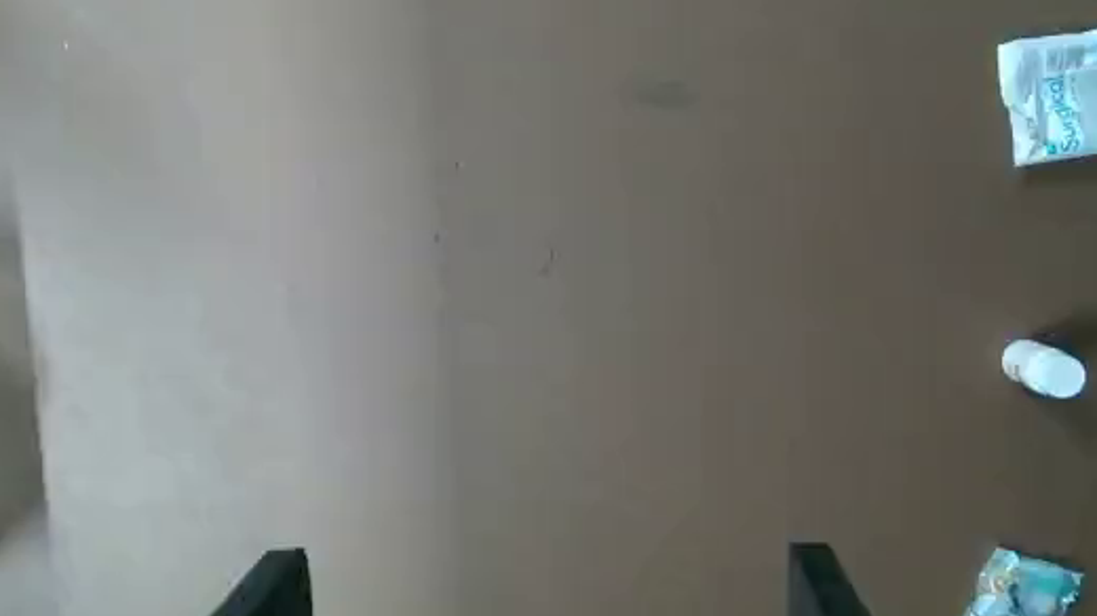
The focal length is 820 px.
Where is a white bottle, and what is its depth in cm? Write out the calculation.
Location: (1047, 370)
Opposite edges: (1002, 356), (1084, 383)
Apparent size = √((1084 − 1002)² + (383 − 356)²) = 86 px
Actual size ≈ 6.0 cm
Depth = focal length × actual size ÷ apparent size = 820 × 6.0 ÷ 86 = 57.2 cm
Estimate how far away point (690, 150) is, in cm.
59.7
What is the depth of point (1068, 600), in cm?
62.3
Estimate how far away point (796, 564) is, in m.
0.133
